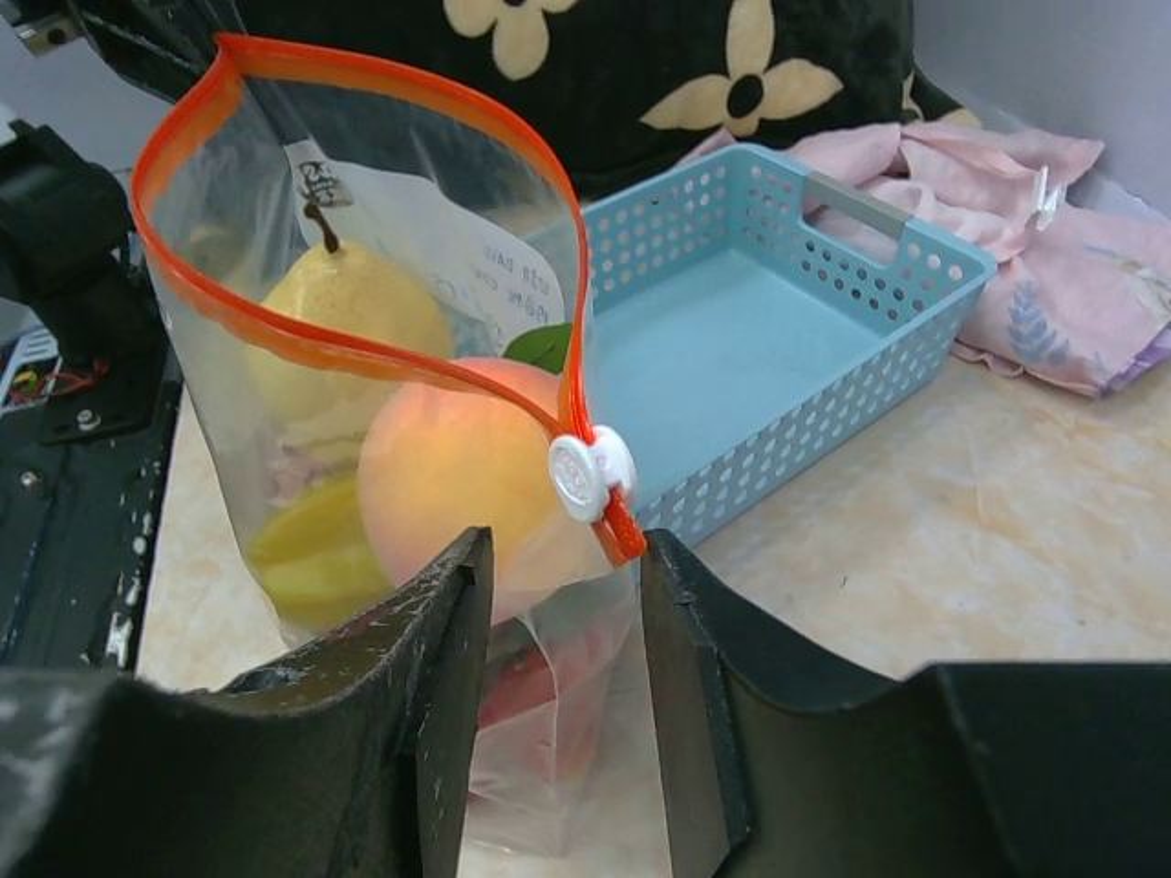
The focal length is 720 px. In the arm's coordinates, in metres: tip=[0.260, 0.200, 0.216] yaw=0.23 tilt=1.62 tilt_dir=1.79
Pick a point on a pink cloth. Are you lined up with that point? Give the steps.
Pink cloth: at (1074, 306)
Going straight down, the gripper lands at: (567, 542)
Offset right in the picture ~ 0.307 m
Offset up in the picture ~ 0.275 m
Picture right, in the arm's axes = (cos(yaw), sin(yaw)) = (cos(0.23), sin(0.23)) = (0.974, 0.228)
Picture up, in the arm's axes = (-sin(yaw), cos(yaw)) = (-0.228, 0.974)
Move = offset right * picture right + offset up * picture up = 0.307 * (0.974, 0.228) + 0.275 * (-0.228, 0.974) = (0.236, 0.338) m
New position = tip + move = (0.260, 0.200) + (0.236, 0.338) = (0.496, 0.538) m
Length of the move = sqrt(0.236**2 + 0.338**2) = 0.412 m
Lined up (within 0.02 m)? 0.412 >= 0.02, so no
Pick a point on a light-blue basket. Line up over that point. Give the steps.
Light-blue basket: at (754, 339)
Going straight down, the gripper lands at: (567, 542)
Offset right in the picture ~ 0.116 m
Offset up in the picture ~ 0.299 m
Picture right, in the arm's axes = (cos(yaw), sin(yaw)) = (cos(0.23), sin(0.23)) = (0.974, 0.228)
Picture up, in the arm's axes = (-sin(yaw), cos(yaw)) = (-0.228, 0.974)
Move = offset right * picture right + offset up * picture up = 0.116 * (0.974, 0.228) + 0.299 * (-0.228, 0.974) = (0.045, 0.318) m
New position = tip + move = (0.260, 0.200) + (0.045, 0.318) = (0.305, 0.518) m
Length of the move = sqrt(0.045**2 + 0.318**2) = 0.321 m
Lined up already (within 0.02 m)? 0.321 >= 0.02, so no
